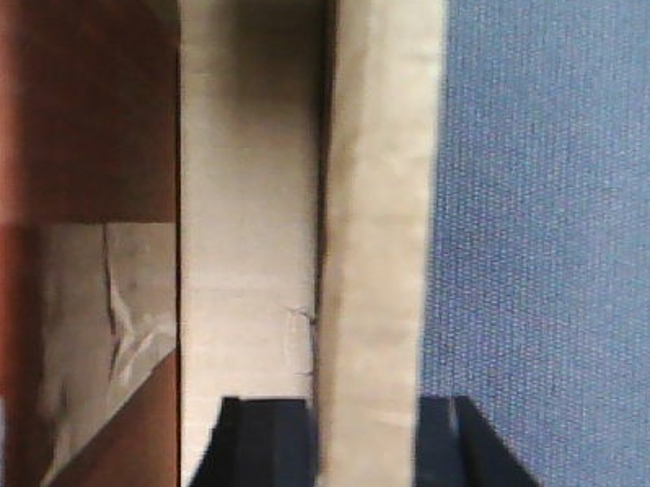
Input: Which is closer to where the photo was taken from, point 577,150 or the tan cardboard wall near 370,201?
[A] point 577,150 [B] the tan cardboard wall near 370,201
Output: B
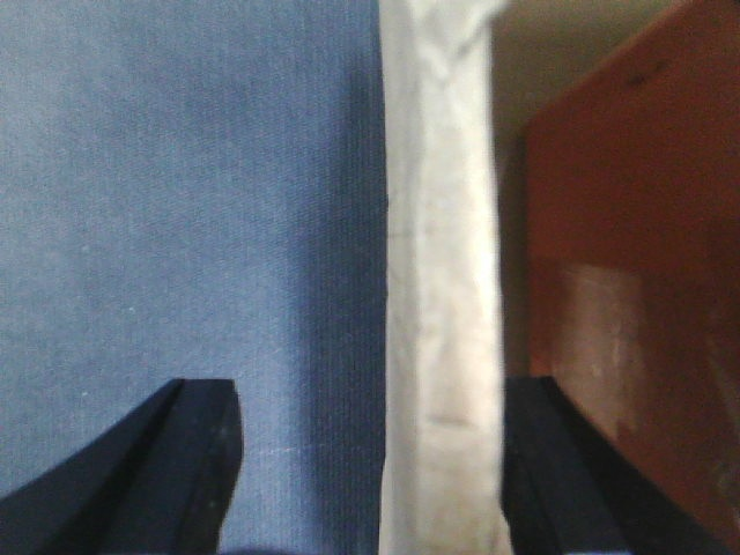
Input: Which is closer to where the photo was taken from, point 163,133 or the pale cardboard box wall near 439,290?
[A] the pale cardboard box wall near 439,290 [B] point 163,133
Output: A
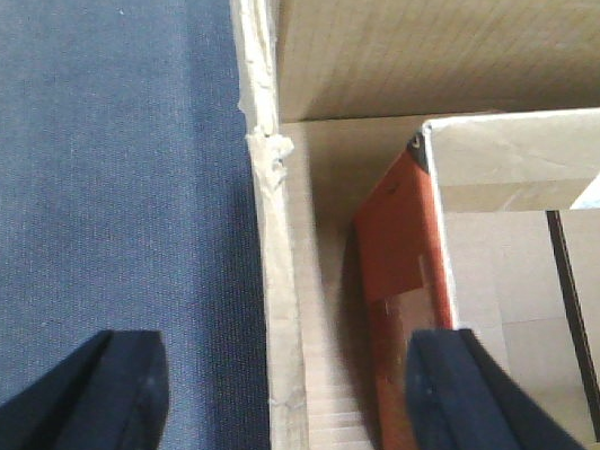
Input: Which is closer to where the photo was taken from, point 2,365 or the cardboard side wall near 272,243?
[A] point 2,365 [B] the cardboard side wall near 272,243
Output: B
